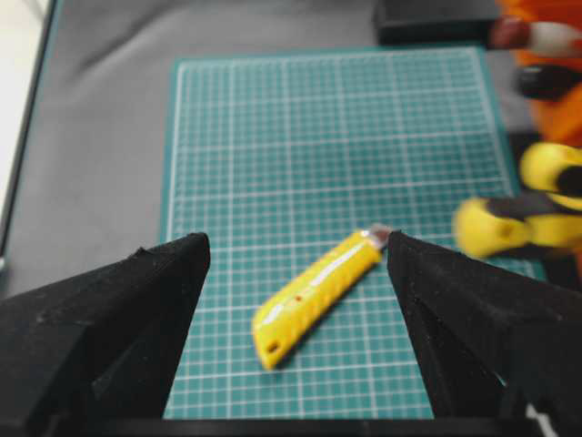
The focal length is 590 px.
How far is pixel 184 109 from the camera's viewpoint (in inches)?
20.58

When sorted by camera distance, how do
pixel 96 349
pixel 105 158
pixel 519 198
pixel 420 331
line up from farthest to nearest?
pixel 105 158 → pixel 519 198 → pixel 420 331 → pixel 96 349

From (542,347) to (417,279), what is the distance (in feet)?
0.16

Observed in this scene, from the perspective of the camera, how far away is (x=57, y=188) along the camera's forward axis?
1.609 feet

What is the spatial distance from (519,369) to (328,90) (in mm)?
461

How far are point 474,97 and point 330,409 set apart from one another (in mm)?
297

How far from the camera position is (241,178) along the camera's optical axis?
0.49 meters

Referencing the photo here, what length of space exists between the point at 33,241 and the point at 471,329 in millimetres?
432

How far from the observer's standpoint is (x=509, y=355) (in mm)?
92

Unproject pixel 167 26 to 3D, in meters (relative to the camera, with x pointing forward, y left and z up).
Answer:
(0.571, 0.116, 0.194)

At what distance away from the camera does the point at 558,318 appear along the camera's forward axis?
0.302 ft

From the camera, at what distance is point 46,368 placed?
0.251 feet

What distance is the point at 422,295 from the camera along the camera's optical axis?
0.421 feet

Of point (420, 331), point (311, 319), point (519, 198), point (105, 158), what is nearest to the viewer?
point (420, 331)

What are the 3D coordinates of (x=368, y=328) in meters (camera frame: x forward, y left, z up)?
(0.423, -0.058, -0.072)

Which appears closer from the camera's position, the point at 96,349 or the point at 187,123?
the point at 96,349

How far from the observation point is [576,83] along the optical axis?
31.3 centimetres

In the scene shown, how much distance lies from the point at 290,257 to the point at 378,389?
0.12m

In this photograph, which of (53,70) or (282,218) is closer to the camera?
(282,218)

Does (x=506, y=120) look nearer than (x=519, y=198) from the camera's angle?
No

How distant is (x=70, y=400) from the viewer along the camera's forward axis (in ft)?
0.25

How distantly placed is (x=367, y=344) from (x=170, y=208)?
189 mm

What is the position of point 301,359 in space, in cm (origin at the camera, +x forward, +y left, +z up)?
(41.5, -1.0, -9.2)
